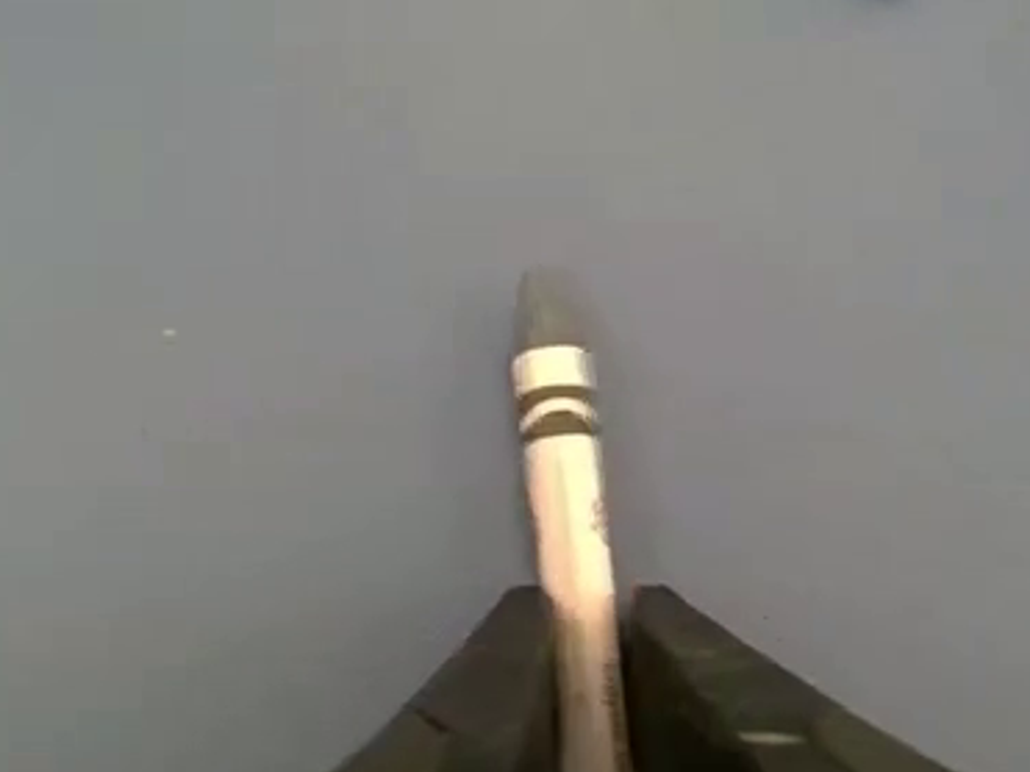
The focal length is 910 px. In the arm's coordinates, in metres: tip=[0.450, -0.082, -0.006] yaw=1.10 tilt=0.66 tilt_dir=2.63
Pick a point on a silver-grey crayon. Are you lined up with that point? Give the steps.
Silver-grey crayon: at (559, 470)
Going straight down, the gripper lands at: (583, 646)
Error right in the image ≈ -0.005 m
Error up in the image ≈ 0.018 m
Image right, in the arm's axes = (cos(yaw), sin(yaw)) = (cos(1.10), sin(1.10)) = (0.454, 0.891)
Image up, in the arm's axes = (-sin(yaw), cos(yaw)) = (-0.891, 0.454)
Move = error right × image right + error up × image up = -0.005 × (0.454, 0.891) + 0.018 × (-0.891, 0.454) = (-0.018, 0.004) m
Goal = tip + move = (0.450, -0.082) + (-0.018, 0.004) = (0.432, -0.078) m
Distance to move = √((-0.018)² + 0.004²) = 0.018 m
Lined up (within 0.02 m)? 0.018 < 0.02, so yes
